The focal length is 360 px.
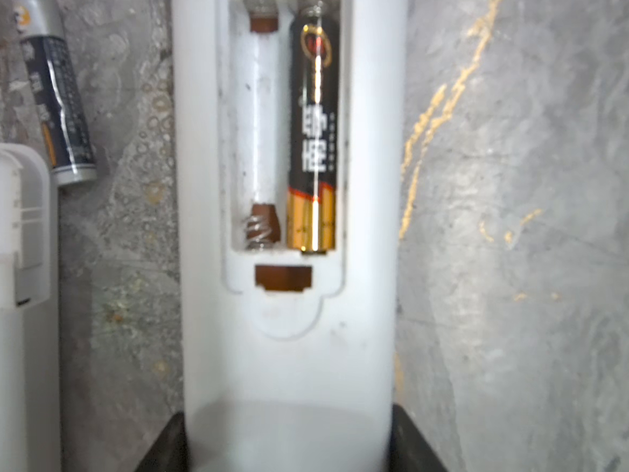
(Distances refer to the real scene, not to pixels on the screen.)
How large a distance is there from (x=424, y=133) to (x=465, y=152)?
11 mm

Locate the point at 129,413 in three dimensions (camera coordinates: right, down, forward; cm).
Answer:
(-5.3, 4.7, 10.0)

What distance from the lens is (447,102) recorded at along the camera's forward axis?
8.9 cm

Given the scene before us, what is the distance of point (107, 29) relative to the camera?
0.09m

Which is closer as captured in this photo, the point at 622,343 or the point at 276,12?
the point at 276,12

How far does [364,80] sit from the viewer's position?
69 millimetres

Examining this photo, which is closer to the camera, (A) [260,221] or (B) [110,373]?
(A) [260,221]

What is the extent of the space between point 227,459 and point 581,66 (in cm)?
11.7

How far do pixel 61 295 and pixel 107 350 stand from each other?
19 mm

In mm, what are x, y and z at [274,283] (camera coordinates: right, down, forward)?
(-9, 9, 76)

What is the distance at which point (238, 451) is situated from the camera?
8.1 centimetres

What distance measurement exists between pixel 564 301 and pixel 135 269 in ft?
0.36

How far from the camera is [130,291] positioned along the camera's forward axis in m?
0.10

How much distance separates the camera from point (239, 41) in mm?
72

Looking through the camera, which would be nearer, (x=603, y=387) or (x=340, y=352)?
(x=340, y=352)

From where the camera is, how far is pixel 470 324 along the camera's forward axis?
0.318ft

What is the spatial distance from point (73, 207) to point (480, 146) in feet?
0.35

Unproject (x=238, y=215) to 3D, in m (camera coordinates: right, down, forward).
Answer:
(-0.017, -0.004, 0.077)

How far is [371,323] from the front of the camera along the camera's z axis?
78 mm

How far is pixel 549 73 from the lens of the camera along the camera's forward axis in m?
0.09
